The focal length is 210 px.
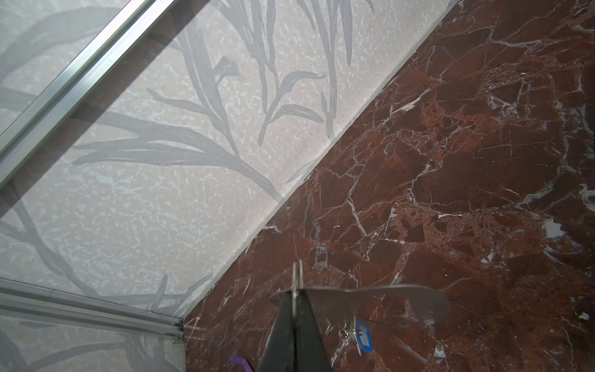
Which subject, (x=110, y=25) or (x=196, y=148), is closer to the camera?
(x=110, y=25)

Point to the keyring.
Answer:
(402, 302)

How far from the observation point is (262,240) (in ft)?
1.577

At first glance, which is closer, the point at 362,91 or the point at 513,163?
the point at 513,163

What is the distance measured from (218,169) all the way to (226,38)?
0.227 m

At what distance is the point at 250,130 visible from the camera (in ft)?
1.470

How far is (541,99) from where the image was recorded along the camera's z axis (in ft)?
0.978

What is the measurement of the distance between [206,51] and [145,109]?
0.138m

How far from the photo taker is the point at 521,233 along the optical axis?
0.776 feet

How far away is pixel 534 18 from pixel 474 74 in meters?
0.136

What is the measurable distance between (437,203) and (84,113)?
1.785 feet

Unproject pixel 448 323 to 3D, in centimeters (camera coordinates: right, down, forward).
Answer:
(17.0, 14.4, 23.2)

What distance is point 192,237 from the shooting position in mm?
470

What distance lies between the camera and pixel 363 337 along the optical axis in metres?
0.266

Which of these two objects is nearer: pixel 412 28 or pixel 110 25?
pixel 110 25

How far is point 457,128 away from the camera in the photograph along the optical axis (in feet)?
1.147

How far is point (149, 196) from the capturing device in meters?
0.399

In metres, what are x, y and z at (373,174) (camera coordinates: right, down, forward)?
(0.147, -0.020, 0.398)

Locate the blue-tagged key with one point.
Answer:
(363, 333)
